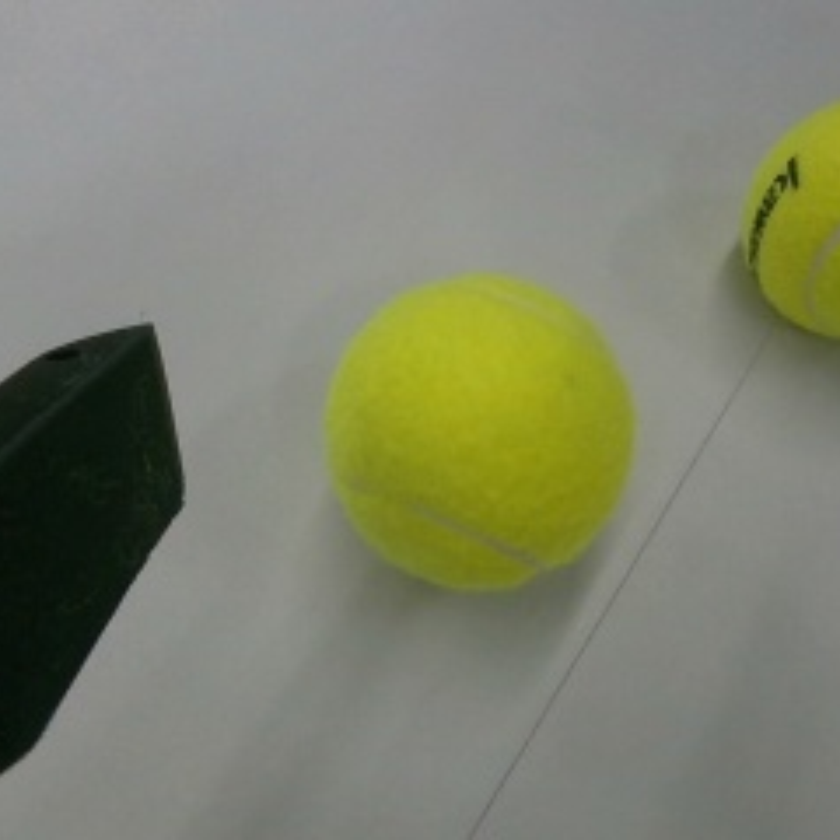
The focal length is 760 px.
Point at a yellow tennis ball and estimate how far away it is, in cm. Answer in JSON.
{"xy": [481, 407], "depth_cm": 13.5}
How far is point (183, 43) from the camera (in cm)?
24.3
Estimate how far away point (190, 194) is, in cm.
21.9
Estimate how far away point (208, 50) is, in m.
0.243
